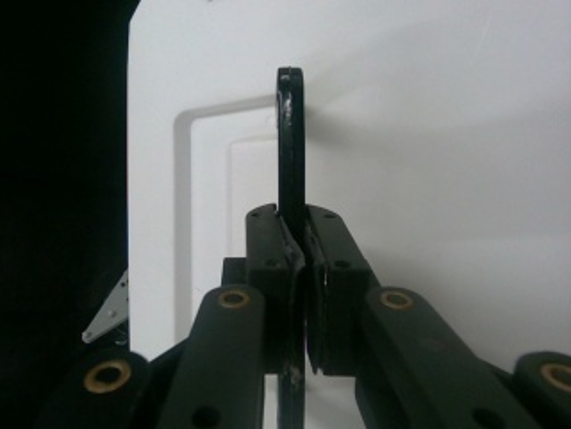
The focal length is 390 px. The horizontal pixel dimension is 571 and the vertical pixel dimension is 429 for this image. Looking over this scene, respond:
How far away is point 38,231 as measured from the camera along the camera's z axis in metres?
1.004

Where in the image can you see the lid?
[450,161]

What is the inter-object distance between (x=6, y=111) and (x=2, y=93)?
44 millimetres

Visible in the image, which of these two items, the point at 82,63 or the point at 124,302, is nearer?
the point at 124,302

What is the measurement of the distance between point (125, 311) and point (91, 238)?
0.860 m

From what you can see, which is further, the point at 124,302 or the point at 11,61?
the point at 11,61

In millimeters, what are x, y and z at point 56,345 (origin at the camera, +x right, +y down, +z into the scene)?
(-656, 376, 1059)

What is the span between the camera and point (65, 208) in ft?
3.440

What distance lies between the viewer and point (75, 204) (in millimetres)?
1068

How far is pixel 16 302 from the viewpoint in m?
0.977

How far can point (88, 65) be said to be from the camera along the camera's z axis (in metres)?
1.040

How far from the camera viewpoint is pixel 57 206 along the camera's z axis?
1.036 m

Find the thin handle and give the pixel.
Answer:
(289, 142)

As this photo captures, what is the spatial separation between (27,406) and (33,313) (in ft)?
0.871

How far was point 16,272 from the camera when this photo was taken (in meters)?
0.973

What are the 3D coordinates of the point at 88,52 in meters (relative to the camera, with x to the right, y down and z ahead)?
(-0.548, -0.449, 1.034)

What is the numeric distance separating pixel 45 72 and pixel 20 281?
55.9cm

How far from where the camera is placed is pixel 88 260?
3.632 ft
